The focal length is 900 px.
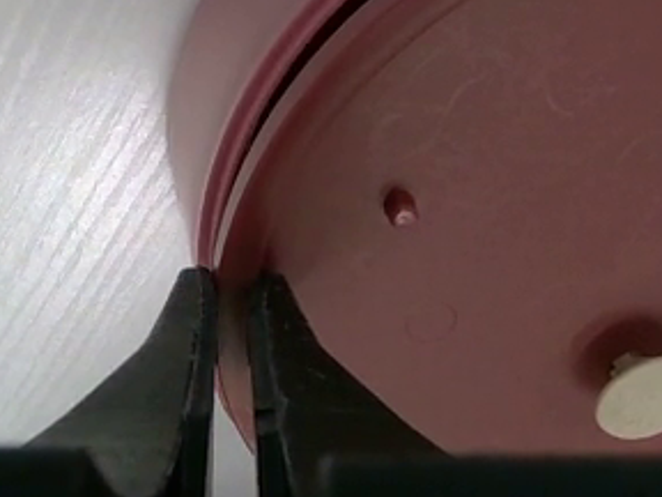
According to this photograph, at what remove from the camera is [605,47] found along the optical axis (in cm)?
13.4

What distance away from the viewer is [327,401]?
9.3 cm

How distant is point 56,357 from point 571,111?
0.505ft

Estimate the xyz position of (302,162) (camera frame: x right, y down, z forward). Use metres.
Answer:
(-0.004, -0.013, 0.132)

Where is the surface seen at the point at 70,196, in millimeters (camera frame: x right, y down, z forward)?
(-64, -13, 214)

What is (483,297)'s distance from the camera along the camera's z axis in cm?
15.8

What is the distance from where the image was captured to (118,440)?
0.080 meters

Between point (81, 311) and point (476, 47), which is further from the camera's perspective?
point (81, 311)

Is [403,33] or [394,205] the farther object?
[394,205]

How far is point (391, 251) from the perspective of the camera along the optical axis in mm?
149

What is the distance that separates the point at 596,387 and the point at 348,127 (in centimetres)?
7.8

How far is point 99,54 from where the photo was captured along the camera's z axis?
0.198m

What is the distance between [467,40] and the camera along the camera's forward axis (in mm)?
128

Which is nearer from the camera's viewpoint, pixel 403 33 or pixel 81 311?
pixel 403 33

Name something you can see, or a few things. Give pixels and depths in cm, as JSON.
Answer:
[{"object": "flat red lid", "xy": [619, 173], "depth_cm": 14.9}]

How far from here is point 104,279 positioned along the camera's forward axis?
22.7 cm

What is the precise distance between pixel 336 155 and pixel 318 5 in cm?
2.2

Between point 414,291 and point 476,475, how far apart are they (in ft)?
0.393
